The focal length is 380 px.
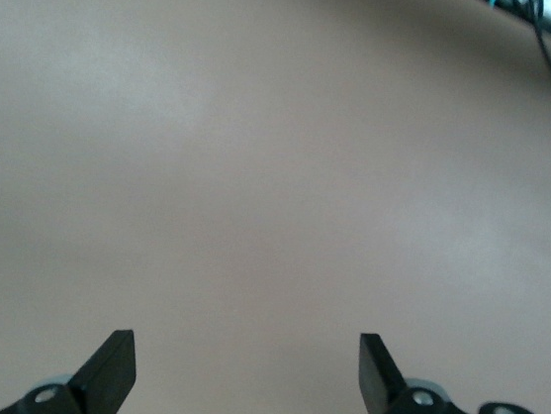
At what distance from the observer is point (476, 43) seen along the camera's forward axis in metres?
0.52

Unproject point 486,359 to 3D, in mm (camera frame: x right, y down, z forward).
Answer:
(289, 208, 523)

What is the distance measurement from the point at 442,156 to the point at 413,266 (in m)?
0.15

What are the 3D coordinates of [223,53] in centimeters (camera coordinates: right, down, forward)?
(-7.0, -20.5, 50.9)

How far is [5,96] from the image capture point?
1.650 feet

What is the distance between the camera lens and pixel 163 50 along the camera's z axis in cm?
50.7

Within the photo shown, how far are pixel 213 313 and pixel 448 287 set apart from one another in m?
0.32

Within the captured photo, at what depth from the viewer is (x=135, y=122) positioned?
0.51 meters

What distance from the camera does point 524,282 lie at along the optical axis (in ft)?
1.72

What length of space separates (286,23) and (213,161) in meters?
0.21

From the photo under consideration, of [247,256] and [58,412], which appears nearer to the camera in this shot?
[58,412]

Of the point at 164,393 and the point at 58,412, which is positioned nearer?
the point at 58,412

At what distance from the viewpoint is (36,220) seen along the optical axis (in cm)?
50.7

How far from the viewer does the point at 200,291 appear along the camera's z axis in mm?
514

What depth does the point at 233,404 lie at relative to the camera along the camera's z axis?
20.38 inches

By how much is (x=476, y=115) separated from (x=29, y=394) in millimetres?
565

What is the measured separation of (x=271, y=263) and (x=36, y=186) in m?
0.33

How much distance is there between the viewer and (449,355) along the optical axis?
1.714ft

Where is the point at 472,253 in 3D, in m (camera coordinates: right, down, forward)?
(0.269, 0.063, 0.521)

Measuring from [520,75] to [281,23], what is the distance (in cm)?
33.7

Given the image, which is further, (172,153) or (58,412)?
(172,153)
